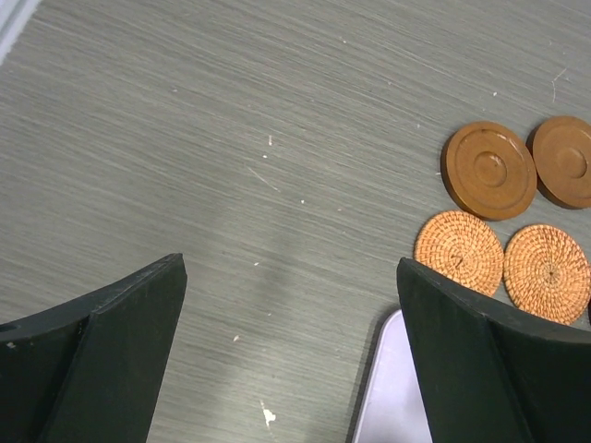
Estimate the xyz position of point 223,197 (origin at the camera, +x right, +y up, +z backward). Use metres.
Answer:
(-0.066, 0.023, -0.328)

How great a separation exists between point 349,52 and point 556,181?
267 mm

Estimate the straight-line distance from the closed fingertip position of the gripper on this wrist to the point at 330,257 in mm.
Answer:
190

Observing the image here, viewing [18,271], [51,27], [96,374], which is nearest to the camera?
[96,374]

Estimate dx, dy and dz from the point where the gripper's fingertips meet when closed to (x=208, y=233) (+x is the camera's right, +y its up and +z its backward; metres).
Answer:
(-0.075, 0.008, -0.169)

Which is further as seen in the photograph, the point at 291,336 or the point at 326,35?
the point at 326,35

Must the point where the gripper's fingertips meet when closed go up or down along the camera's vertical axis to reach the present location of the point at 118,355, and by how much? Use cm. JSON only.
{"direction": "down", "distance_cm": 1.7}

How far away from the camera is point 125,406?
96 mm

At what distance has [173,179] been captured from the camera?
1.057ft

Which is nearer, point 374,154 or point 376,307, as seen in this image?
point 376,307

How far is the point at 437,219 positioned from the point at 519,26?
0.938ft

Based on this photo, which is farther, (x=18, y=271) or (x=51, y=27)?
(x=51, y=27)

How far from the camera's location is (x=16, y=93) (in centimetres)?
31.1

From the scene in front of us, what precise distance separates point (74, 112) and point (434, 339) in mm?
343

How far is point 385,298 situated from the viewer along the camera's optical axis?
0.34 m

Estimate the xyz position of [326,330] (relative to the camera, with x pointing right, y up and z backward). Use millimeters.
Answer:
(27, -96, -322)

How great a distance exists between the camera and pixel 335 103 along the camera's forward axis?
36.9 centimetres

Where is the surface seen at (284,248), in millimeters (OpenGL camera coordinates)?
(-10, -23, -329)

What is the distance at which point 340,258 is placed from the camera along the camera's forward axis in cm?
33.8

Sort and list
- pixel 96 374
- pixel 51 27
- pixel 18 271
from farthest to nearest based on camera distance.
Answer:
pixel 51 27 > pixel 18 271 > pixel 96 374

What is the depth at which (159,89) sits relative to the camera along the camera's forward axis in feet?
1.10

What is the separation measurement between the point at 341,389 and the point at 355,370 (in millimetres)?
20

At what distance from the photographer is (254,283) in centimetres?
31.8

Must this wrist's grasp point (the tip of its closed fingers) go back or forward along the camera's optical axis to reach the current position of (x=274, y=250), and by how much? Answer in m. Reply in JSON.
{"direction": "forward", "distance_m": 0.178}

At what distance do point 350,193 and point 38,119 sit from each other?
0.29 metres

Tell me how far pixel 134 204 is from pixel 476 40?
42.1 centimetres

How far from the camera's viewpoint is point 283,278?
1.063 ft
